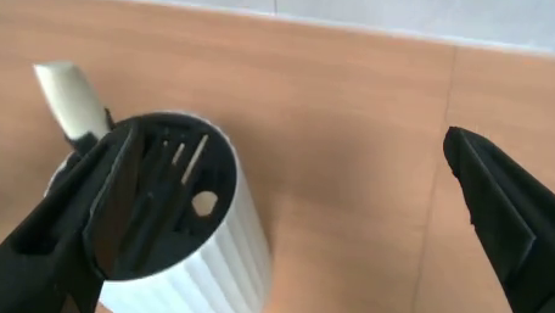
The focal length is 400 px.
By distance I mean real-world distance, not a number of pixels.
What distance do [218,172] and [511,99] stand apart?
0.523 meters

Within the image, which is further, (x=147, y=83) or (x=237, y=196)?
(x=147, y=83)

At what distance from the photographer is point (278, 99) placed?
65.9 cm

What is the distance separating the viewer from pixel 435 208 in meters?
0.509

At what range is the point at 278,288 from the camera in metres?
0.456

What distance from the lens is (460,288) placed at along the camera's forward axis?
1.459 feet

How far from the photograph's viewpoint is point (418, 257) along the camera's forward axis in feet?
1.544

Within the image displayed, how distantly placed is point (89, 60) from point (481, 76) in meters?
0.719

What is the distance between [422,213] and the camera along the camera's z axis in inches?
19.95

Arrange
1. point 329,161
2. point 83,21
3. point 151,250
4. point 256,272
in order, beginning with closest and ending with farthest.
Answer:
point 151,250 → point 256,272 → point 329,161 → point 83,21

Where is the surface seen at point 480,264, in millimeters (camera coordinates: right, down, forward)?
(229, 123, 459)

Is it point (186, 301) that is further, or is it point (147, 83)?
point (147, 83)

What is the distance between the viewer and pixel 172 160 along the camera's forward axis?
325 mm

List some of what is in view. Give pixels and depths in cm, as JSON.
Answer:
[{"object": "holder", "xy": [178, 239], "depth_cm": 27.8}]

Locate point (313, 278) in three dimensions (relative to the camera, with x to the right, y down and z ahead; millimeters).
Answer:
(41, 140, 462)

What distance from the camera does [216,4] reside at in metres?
0.782

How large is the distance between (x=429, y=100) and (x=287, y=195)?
28.4 centimetres

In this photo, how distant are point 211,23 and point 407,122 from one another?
42.4cm
